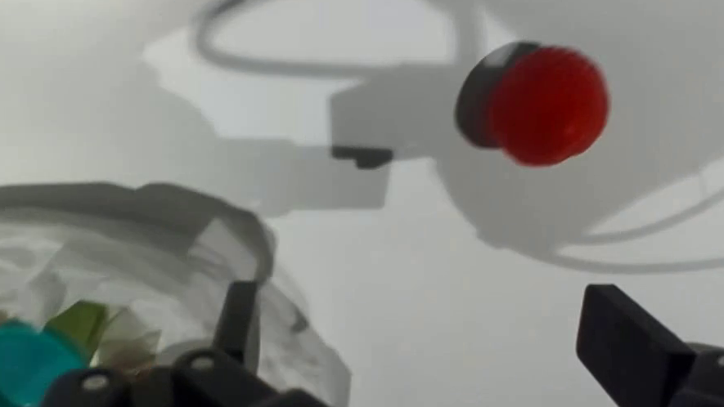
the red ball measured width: 5 cm.
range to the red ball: 22 cm.
